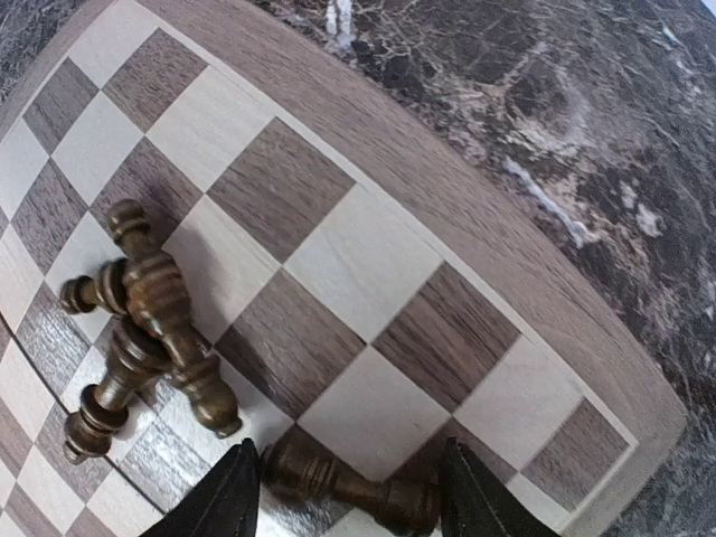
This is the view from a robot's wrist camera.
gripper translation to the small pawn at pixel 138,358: Left by 5.3 centimeters, up by 3.0 centimeters, forward by 0.5 centimeters
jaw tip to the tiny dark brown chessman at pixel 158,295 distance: 6.6 centimeters
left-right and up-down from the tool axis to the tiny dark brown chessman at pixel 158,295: Left by 4.8 centimeters, up by 4.3 centimeters
